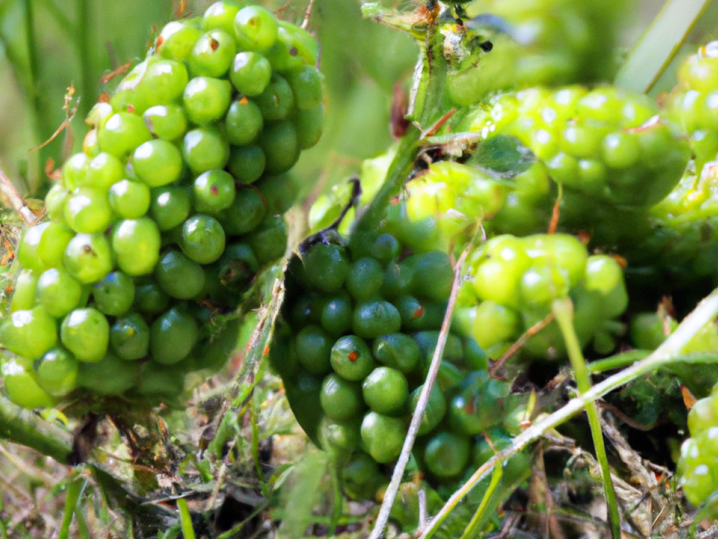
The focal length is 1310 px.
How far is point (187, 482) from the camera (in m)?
0.09
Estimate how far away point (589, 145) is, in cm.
8.7
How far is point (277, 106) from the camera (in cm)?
8.5
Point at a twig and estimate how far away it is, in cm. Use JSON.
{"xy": [7, 187], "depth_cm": 9.9}
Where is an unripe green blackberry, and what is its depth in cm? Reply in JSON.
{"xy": [165, 210], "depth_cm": 8.3}
